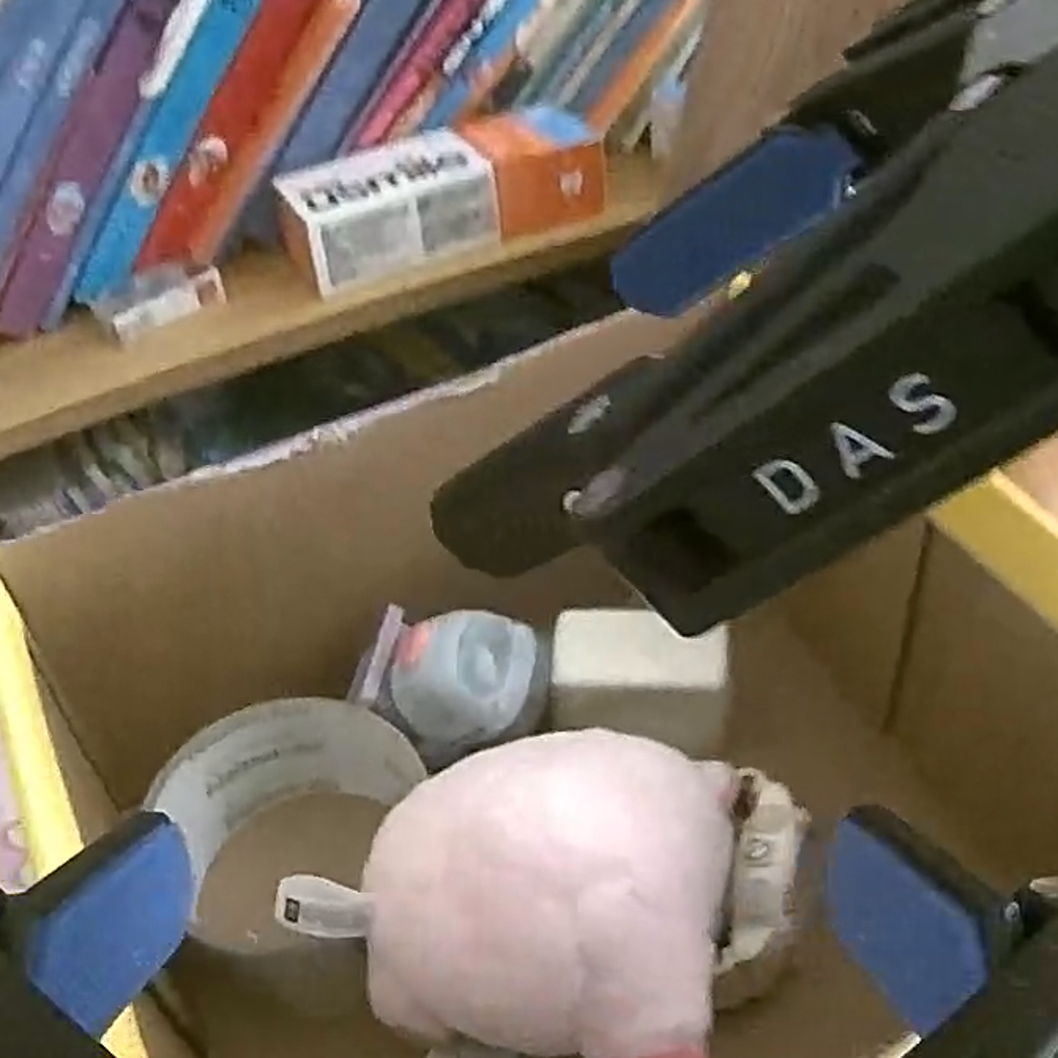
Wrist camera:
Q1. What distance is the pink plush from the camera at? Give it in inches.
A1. 8.9 inches

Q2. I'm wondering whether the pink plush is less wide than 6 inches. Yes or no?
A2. yes

